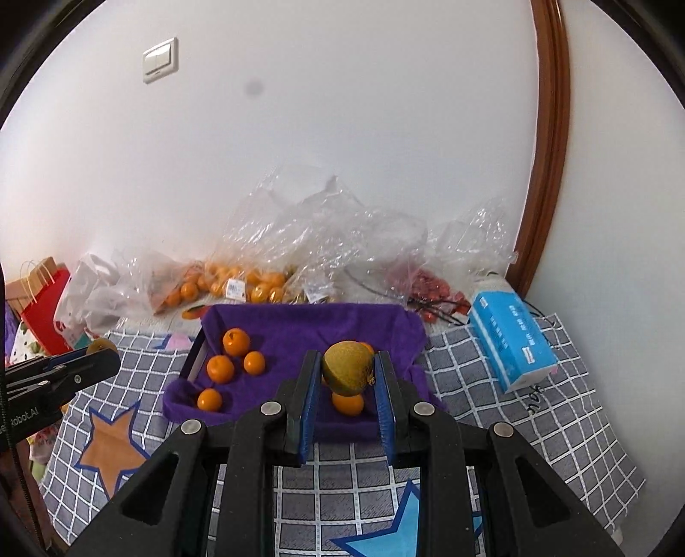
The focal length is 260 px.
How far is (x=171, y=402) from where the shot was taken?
0.268 m

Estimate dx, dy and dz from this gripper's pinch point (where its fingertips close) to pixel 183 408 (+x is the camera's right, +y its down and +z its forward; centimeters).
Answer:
(-21.1, 11.2, 13.4)

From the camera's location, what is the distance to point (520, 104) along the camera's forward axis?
35.1 cm

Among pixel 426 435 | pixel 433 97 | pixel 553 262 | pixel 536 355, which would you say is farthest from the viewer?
pixel 553 262

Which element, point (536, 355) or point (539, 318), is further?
point (539, 318)

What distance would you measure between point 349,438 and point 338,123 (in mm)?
481

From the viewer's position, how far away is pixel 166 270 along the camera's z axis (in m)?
0.416

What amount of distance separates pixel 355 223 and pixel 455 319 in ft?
0.754

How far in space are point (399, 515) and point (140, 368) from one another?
45.1 centimetres

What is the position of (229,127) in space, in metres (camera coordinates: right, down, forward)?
(-0.218, -0.302, 0.382)

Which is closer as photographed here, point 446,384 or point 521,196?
point 446,384

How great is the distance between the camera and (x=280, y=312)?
421mm

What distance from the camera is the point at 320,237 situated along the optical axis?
0.429 m

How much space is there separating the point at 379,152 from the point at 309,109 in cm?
15.0

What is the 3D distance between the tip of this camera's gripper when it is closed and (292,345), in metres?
0.282

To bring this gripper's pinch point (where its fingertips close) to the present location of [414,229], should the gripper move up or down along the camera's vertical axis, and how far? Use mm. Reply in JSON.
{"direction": "up", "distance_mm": 121}

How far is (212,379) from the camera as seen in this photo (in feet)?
1.091

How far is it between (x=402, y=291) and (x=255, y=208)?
279 millimetres

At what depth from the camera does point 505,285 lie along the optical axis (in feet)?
1.696

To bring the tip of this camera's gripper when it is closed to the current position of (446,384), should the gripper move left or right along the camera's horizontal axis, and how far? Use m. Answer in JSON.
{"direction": "right", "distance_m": 0.138}

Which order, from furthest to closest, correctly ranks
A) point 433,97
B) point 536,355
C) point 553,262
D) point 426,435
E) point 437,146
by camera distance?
1. point 553,262
2. point 437,146
3. point 433,97
4. point 536,355
5. point 426,435

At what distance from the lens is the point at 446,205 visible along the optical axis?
1.628ft

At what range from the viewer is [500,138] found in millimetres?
405

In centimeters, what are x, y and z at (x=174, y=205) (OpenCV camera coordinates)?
(-37.5, -18.8, 46.0)

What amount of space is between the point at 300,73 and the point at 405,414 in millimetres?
497

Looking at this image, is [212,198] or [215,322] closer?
[215,322]

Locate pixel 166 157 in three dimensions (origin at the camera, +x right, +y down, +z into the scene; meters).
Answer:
(-0.370, -0.275, 0.393)
